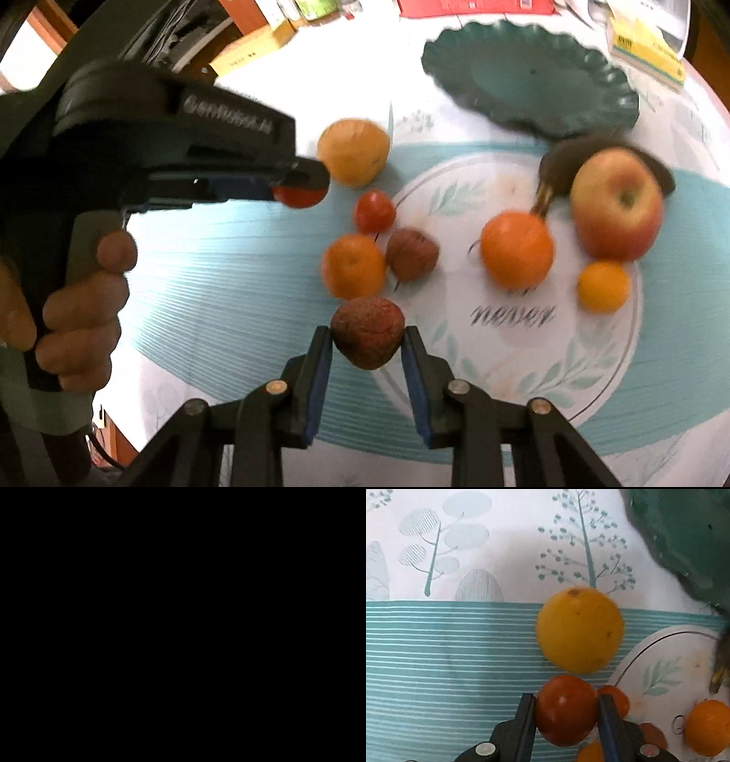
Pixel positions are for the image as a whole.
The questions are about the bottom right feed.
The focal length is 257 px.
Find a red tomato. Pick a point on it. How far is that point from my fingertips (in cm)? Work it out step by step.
Where the fingertips would meet: at (562, 704), depth ≈ 13.1 cm
Red tomato: at (566, 710), depth ≈ 10.8 cm
Forward = object depth − fingertip depth = 10.8 − 13.1 = -2.3 cm
Right of the fingertips ≈ 0.2 cm
Down from the fingertips ≈ -0.4 cm
Distance = √(forward² + right² + down²) = √((-2.3)² + 0.2² + (-0.4)²) = 2.3 cm
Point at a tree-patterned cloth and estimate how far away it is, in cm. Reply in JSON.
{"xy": [397, 521], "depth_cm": 17.2}
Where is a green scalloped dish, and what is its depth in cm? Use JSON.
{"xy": [702, 530], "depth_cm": 24.1}
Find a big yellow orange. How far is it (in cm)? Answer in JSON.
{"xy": [579, 629], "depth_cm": 13.9}
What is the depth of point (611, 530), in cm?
21.6
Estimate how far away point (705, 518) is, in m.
0.248
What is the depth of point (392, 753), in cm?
13.8
